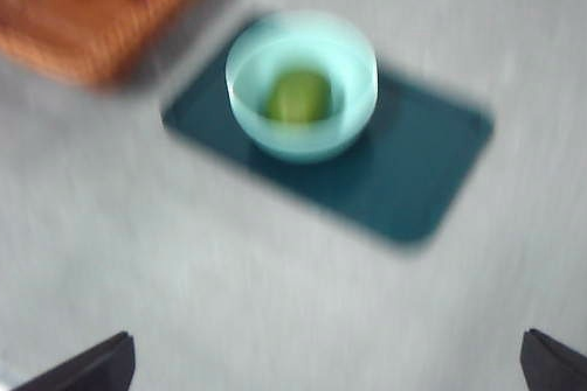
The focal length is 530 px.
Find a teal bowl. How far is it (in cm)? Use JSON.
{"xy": [280, 42], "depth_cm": 44.0}
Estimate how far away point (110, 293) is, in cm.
40.7
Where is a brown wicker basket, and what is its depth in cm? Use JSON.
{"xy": [80, 39], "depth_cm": 50.9}
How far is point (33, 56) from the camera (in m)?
0.43
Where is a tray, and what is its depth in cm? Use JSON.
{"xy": [396, 181], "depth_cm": 44.1}
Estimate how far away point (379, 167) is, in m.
0.45
